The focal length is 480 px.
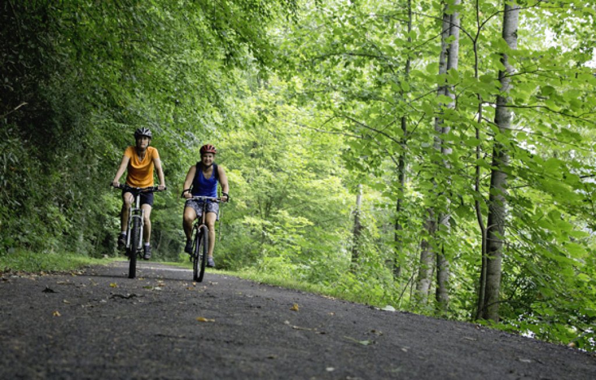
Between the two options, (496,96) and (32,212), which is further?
(32,212)

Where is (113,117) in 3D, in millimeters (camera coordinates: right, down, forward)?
(-5110, -1996, 13266)

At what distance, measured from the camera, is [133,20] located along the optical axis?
900 cm

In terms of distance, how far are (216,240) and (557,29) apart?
1565cm

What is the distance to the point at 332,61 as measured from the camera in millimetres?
11898

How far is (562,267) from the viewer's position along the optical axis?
624 centimetres

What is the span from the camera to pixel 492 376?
126 inches

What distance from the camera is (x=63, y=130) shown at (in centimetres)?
1023

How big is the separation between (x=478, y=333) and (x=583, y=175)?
9.93ft

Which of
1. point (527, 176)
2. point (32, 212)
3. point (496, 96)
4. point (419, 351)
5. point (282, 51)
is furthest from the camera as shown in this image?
point (282, 51)

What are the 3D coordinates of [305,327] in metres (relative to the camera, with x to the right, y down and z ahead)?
(0.07, 1.24, 4.32)

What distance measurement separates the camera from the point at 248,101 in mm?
19312

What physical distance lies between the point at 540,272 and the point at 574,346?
98 centimetres

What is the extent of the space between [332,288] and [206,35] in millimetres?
6569

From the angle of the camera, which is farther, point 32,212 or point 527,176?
point 32,212

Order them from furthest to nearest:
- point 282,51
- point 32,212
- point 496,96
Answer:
point 282,51 > point 32,212 > point 496,96

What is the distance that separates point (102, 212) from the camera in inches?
593

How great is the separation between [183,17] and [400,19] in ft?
16.1

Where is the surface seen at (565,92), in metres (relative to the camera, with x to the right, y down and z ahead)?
(3.36, -1.22, 6.04)

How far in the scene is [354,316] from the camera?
219 inches

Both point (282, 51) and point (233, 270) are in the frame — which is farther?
point (233, 270)

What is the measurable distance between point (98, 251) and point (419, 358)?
78.7 ft

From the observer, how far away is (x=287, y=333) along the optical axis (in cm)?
392
